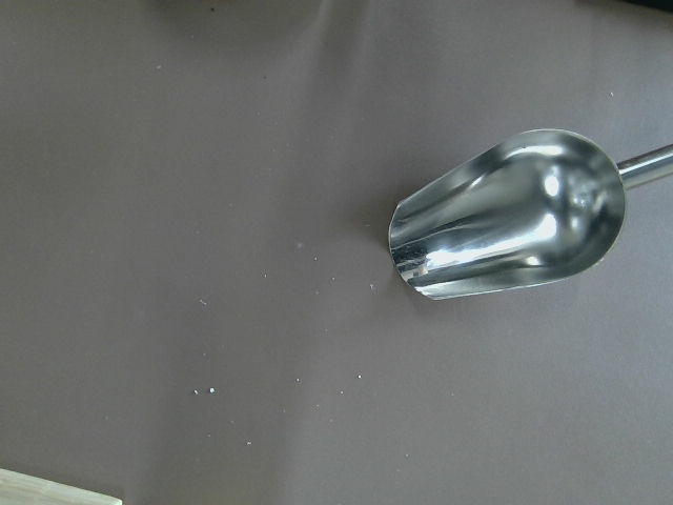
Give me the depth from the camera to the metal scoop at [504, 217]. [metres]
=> 0.320 metres
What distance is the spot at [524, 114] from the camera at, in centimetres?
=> 35.2 centimetres
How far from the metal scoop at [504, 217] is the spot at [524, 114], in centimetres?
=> 8.8 centimetres
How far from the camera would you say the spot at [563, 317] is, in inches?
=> 13.4 inches
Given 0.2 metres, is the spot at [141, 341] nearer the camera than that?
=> No
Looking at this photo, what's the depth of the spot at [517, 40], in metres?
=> 0.357 metres
